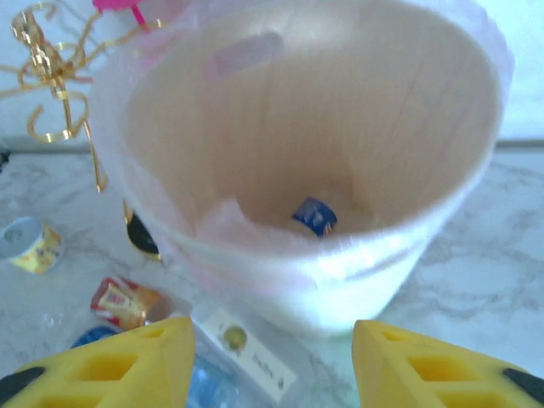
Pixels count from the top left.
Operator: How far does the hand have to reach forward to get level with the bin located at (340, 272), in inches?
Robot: 2.7 inches
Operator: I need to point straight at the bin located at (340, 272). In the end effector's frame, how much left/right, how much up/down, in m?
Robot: right 0.033 meters / down 0.028 meters
